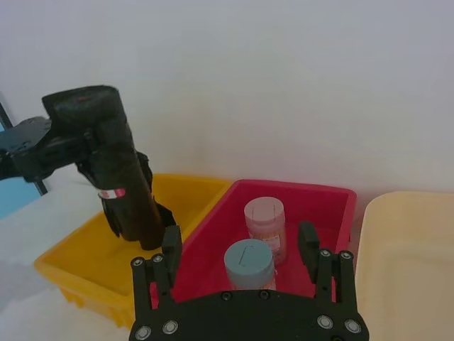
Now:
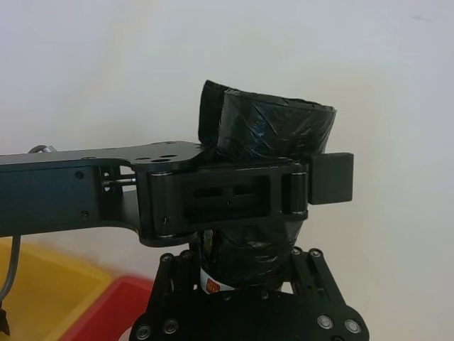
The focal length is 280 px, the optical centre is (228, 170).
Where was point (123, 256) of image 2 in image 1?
[235, 167]
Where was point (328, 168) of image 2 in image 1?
moved
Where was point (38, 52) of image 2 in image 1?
[144, 32]
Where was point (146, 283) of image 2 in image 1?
[256, 181]
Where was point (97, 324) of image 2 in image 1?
[228, 208]
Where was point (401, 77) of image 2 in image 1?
out of view
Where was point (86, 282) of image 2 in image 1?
[214, 189]
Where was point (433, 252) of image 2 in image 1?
out of view
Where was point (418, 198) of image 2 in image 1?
out of view
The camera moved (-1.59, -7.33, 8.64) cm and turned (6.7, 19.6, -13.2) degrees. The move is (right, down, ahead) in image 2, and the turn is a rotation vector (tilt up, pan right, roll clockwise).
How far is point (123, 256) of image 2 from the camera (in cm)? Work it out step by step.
In image 1: (235, 167)
Lens distortion: small
Without the rotation = (235, 167) rotated by (-6.7, -19.6, 13.2) degrees = (133, 191)
Disparity in y = 191 - 256 = -65 px
Pixels from centre = 191 - 170 = 21 px
Depth = (focal length * move down - pixels from centre * move ahead) / disparity = (280 * (-7.33) - 21 * 8.64) / (-65) = (-2052.4 - 181.44) / (-65) = -2233.84 / (-65) = 34.4 cm
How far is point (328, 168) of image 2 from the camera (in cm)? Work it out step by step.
In image 1: it moved, so can't triangulate
Estimated depth ~ 10.4 cm
